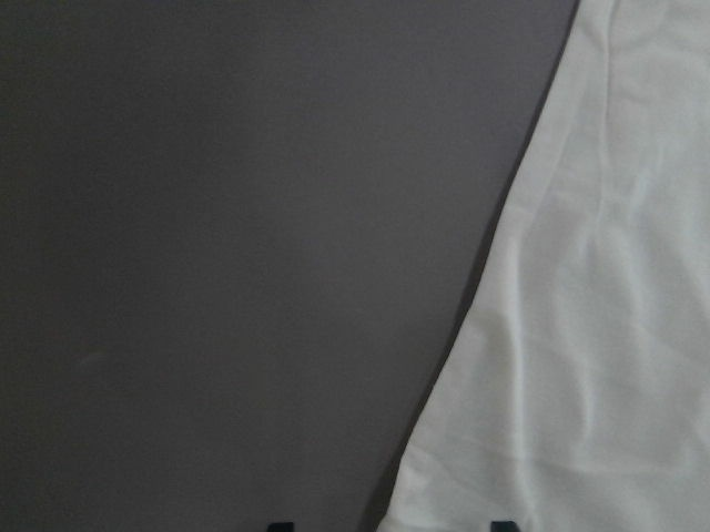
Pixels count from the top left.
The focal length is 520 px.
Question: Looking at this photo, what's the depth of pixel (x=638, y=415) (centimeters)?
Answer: 15.7 cm

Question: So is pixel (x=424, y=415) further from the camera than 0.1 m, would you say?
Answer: Yes

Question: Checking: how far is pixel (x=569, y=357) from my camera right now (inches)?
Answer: 6.2 in

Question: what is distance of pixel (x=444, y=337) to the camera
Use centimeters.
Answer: 15.8 cm

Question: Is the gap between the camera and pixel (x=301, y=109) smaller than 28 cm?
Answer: Yes

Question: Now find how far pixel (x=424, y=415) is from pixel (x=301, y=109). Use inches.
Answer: 3.9 in

